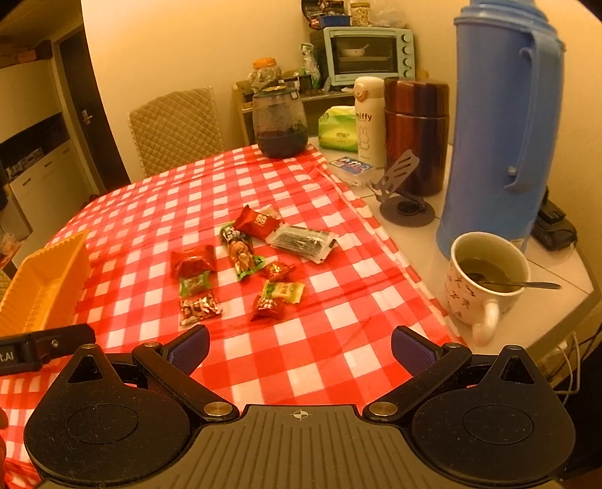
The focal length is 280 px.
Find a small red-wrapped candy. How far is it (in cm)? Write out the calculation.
Pixel: (270, 308)
Opposite edges: (253, 307), (283, 307)
Size in pixels = 283 − 253 = 30 px
Physical size ≈ 3.3 cm
Distance = focal length × physical size ÷ size in pixels = 280 × 3.3 ÷ 30 = 30.8 cm
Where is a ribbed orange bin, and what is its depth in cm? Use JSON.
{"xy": [59, 269], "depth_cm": 40.6}
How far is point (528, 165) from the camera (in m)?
0.176
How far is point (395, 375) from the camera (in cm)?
23.0
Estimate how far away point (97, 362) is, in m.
0.065
